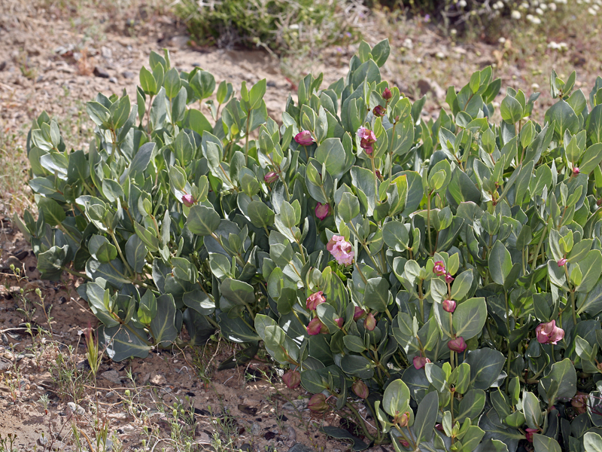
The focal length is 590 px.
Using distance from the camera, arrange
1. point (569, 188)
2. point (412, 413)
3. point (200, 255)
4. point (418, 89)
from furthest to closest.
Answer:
point (418, 89) > point (200, 255) > point (569, 188) > point (412, 413)

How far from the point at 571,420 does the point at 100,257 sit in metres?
1.73

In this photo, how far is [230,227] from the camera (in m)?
2.15

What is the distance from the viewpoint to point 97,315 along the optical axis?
2.07 meters

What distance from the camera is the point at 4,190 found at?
10.2ft

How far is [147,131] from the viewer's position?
2726 mm

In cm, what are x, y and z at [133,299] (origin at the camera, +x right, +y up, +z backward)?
(-60, -26, -210)

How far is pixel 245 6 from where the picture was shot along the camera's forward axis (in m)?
5.01

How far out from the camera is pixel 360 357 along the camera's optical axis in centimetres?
187

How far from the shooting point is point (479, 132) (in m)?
2.47

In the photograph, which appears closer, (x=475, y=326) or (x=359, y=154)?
(x=475, y=326)

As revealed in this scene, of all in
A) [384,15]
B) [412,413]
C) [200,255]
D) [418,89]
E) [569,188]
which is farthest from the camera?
[384,15]

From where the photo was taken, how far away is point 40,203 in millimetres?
2379

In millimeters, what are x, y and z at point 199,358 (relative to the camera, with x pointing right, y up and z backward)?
(-404, -526, -2320)

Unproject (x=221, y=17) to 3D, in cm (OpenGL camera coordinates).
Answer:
(-66, 172, -484)

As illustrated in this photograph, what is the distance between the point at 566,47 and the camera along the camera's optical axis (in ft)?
17.1

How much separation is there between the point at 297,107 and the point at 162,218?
2.60 ft

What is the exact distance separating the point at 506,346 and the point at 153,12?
176 inches

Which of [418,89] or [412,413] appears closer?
[412,413]

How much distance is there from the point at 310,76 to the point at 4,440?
181 cm

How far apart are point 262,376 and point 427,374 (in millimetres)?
873

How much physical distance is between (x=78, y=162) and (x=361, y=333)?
134 centimetres

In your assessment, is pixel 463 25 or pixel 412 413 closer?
pixel 412 413
